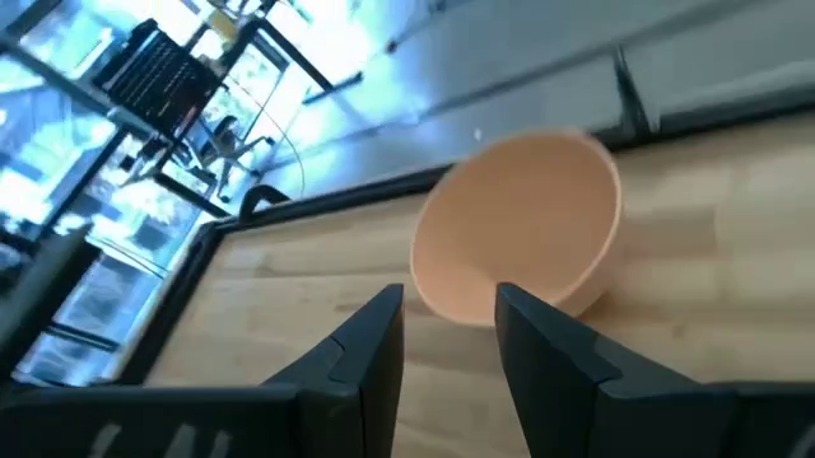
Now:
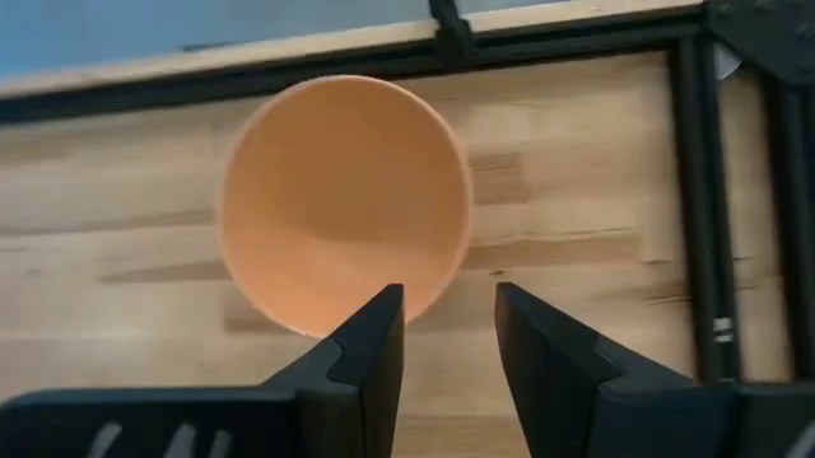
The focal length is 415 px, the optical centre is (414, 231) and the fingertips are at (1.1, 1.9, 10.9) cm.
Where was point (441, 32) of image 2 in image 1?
[623, 113]
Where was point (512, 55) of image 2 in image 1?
[702, 122]
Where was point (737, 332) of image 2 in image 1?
out of view
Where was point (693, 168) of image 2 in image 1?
out of view
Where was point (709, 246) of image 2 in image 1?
out of view
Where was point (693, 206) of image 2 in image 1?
out of view
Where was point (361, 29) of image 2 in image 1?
[562, 127]
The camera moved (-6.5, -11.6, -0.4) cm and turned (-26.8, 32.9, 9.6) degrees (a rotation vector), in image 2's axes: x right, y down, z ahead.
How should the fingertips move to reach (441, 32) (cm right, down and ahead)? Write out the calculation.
Same point in image 1: (623, 113)
Lens distortion: small
Without the rotation = (623, 113) rotated by (26.8, -32.9, -9.6) degrees = (342, -146)
Disparity in y = -146 − 32 = -178 px
Pixels from centre = -146 − 231 = -377 px
Depth = (focal length × move down − pixels from centre × move ahead) / disparity = (415 × (-11.6) − (-377) × (-0.4)) / (-178) = (-4814 − 150.8) / (-178) = -4964.8 / (-178) = 27.9 cm
Right of the camera = (x − centre x) × depth / focal length = (441 − 414) × 27.9 / 415 = 1.8 cm
Down from the camera = (y − centre y) × depth / focal length = (32 − 231) × 27.9 / 415 = -13.4 cm
From the fingertips = (right, down, depth) − fingertips = (1.8, -13.4, 27.9) − (1.1, 1.9, 10.9) = (0.7, -15.3, 17.0) cm
If I closed now, would that point be between the fingertips? no
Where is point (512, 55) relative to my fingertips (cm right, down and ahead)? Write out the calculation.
Same point in image 1: (702, 122)
Lens distortion: small
Without the rotation = (702, 122) rotated by (26.8, -32.9, -9.6) degrees = (419, -120)
Disparity in y = -120 − 55 = -175 px
Pixels from centre = -120 − 231 = -351 px
Depth = (focal length × move down − pixels from centre × move ahead) / disparity = (415 × (-11.6) − (-351) × (-0.4)) / (-175) = (-4814 − 140.4) / (-175) = -4954.4 / (-175) = 28.3 cm
Right of the camera = (x − centre x) × depth / focal length = (512 − 414) × 28.3 / 415 = 6.7 cm
Down from the camera = (y − centre y) × depth / focal length = (55 − 231) × 28.3 / 415 = -12.0 cm
From the fingertips = (right, down, depth) − fingertips = (6.7, -12.0, 28.3) − (1.1, 1.9, 10.9) = (5.6, -13.9, 17.4) cm
If I closed now, would that point be between the fingertips? no
